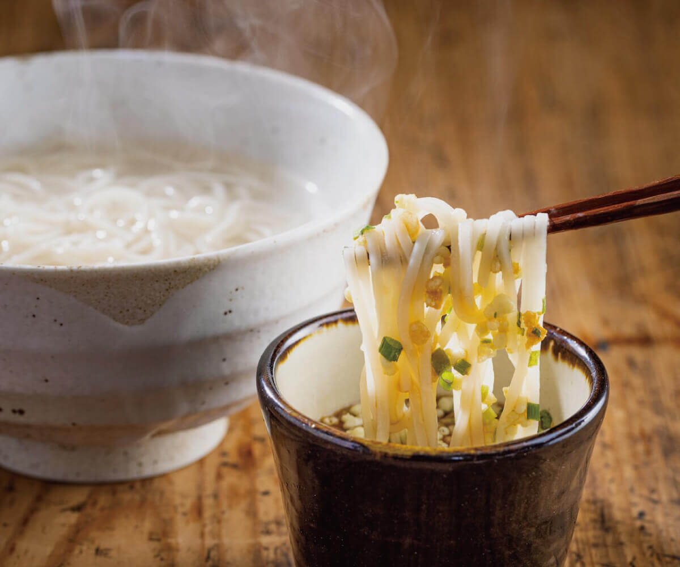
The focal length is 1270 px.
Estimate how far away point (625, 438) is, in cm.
41.3
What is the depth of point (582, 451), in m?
0.29
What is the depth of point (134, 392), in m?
0.34
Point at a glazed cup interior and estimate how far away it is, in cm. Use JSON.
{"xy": [341, 363], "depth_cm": 34.2}
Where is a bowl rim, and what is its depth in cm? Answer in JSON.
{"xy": [412, 452], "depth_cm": 27.9}
